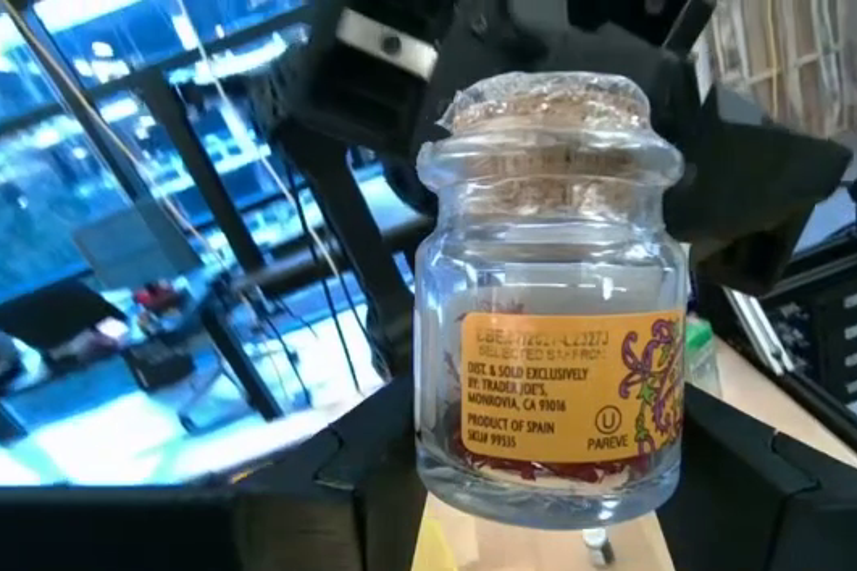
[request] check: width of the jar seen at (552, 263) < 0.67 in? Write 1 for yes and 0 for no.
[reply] 0
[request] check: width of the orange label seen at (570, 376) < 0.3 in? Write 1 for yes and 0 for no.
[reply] 0
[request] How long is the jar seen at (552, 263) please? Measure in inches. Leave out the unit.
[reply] 2.3
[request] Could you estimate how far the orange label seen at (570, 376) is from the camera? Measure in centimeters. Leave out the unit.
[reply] 6.5
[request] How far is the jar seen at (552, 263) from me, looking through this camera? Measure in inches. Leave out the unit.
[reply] 2.6
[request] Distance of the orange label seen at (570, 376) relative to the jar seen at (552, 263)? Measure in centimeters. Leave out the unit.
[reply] 1.4
